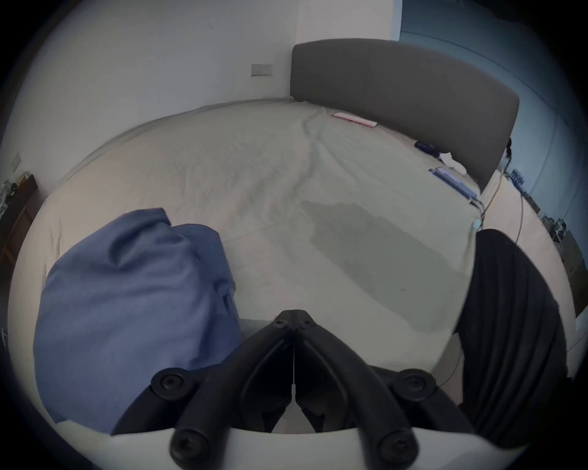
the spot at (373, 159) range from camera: 36 centimetres
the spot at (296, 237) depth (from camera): 19 centimetres
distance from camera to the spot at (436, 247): 19 centimetres
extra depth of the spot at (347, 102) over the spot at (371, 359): 70 centimetres
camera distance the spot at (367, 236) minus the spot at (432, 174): -18 centimetres
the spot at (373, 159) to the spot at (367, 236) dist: 26 centimetres
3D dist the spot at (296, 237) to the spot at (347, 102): 105 centimetres
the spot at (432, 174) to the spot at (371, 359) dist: 50 centimetres
